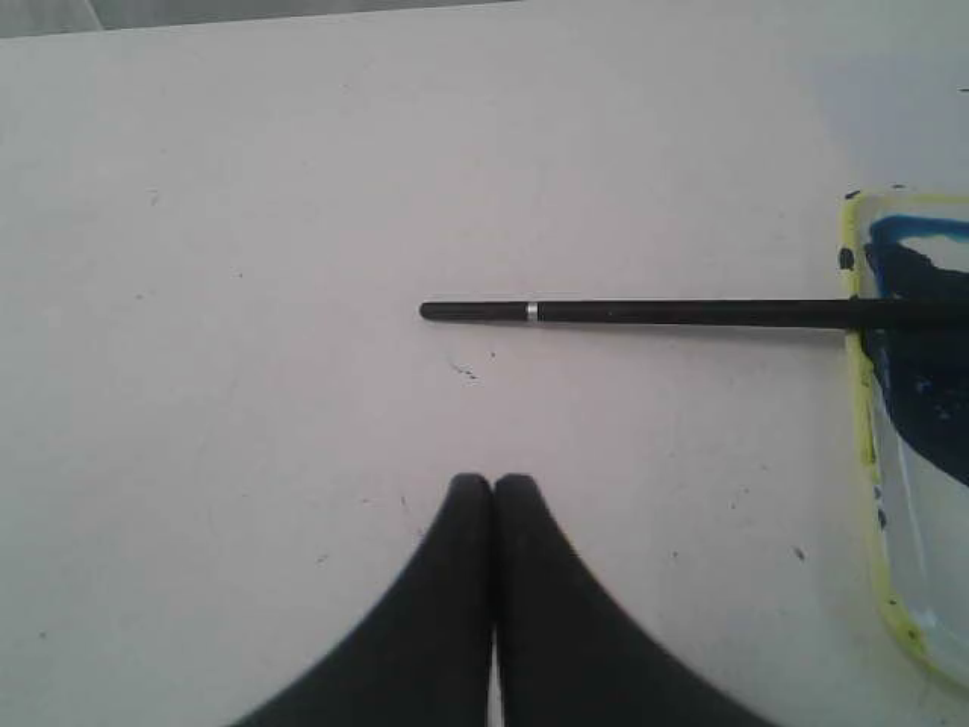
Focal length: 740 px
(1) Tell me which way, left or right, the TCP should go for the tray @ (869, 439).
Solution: right
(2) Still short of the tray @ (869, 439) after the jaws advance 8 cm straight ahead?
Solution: yes
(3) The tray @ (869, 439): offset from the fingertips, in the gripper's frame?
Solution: right 13.6 cm, down 5.9 cm, forward 13.7 cm
